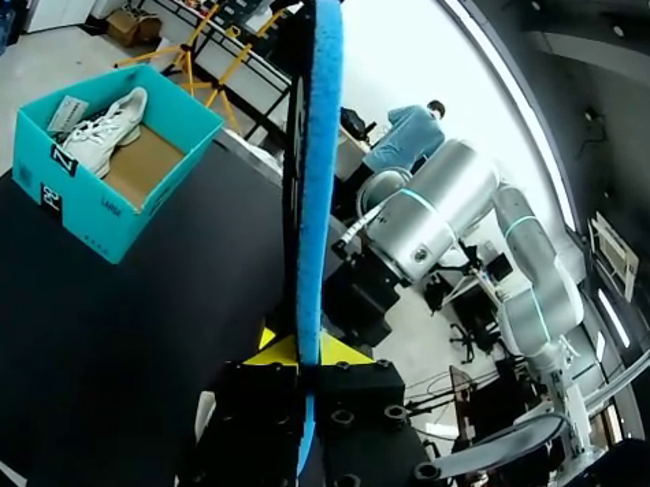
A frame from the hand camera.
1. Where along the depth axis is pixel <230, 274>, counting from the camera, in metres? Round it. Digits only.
0.60
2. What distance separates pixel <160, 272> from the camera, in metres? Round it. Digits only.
0.47
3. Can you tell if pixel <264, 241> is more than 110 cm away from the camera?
No
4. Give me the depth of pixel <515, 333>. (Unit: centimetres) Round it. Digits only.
45
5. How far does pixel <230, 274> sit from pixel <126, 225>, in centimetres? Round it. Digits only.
29
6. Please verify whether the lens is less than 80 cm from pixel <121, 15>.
No
